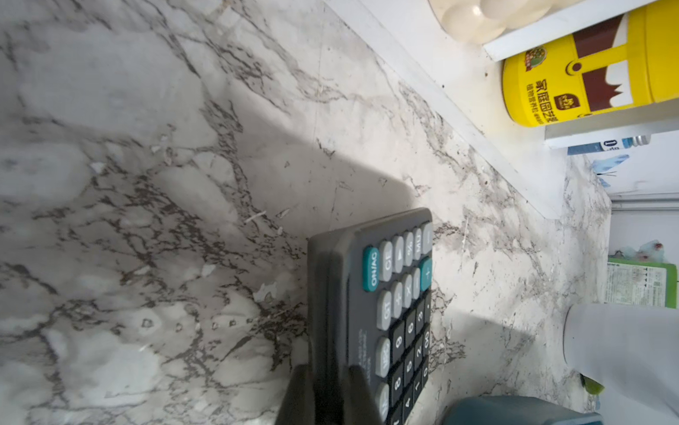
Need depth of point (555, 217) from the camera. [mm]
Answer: Depth: 406 millimetres.
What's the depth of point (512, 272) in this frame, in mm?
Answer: That's 319 millimetres.
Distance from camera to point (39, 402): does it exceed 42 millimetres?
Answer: Yes
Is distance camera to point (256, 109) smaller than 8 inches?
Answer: Yes
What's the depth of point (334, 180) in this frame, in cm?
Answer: Roughly 16.3 centimetres from the viewpoint.
